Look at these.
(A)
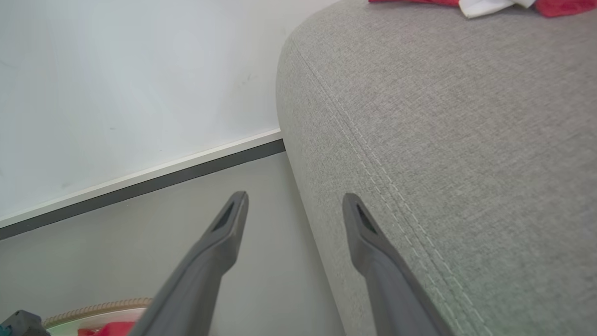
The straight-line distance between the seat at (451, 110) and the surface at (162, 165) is 607 mm.
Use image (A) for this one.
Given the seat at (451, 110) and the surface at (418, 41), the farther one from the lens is the surface at (418, 41).
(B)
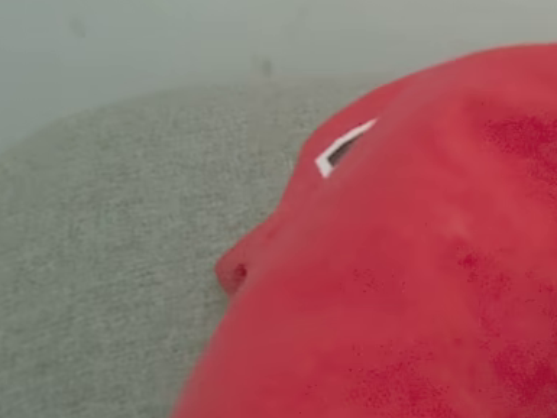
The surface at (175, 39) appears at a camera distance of 397 mm.
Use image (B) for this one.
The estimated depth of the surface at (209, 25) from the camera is 392 mm.
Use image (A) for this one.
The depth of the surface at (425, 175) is 120 mm.
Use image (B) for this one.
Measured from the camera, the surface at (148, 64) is 408 mm away.
